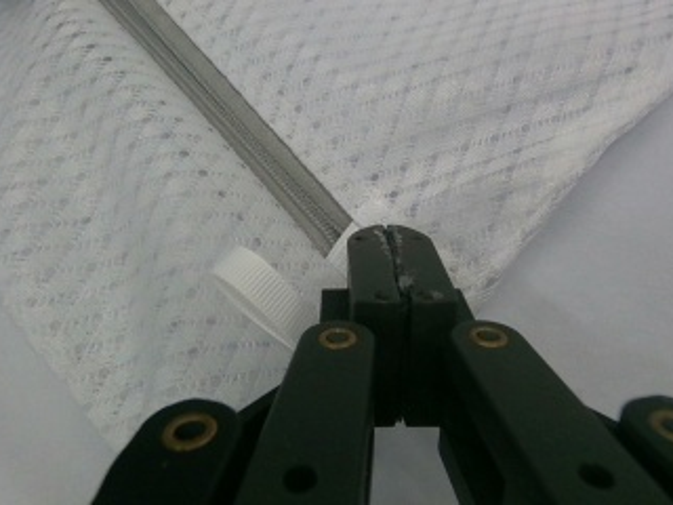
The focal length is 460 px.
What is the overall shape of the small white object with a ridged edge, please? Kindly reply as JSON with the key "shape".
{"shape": "round"}

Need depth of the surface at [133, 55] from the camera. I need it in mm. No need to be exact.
I'd say 143 mm.

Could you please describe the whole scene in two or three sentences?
A black gripper with its jaws together reaches over a white, mesh-like fabric item lying on a pale surface. A grey zipper-like strip runs diagonally across the fabric, and a small white ridged object sits just left of the gripper's tip.

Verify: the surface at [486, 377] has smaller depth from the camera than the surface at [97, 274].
Yes

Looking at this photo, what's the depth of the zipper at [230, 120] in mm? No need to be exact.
Its depth is about 130 mm.

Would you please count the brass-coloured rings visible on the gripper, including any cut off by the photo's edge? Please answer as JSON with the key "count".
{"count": 4}

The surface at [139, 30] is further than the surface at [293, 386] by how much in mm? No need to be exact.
It's 88 mm farther away.

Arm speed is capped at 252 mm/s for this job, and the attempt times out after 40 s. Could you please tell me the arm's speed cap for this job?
252 mm/s

